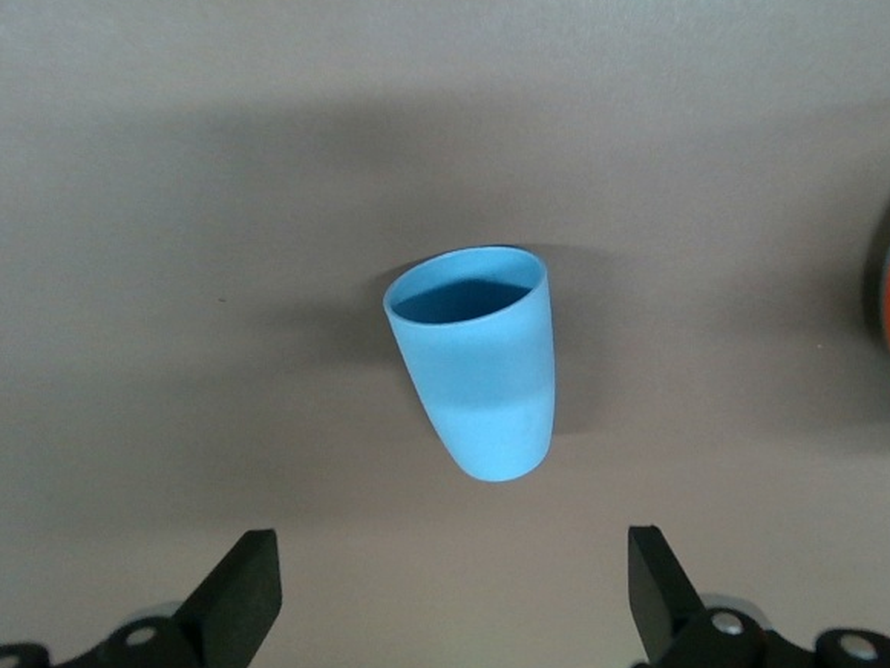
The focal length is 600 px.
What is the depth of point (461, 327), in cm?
25.6
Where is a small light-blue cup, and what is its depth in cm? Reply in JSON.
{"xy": [461, 342], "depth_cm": 26.0}
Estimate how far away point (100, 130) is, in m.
0.289
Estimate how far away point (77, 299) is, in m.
0.328
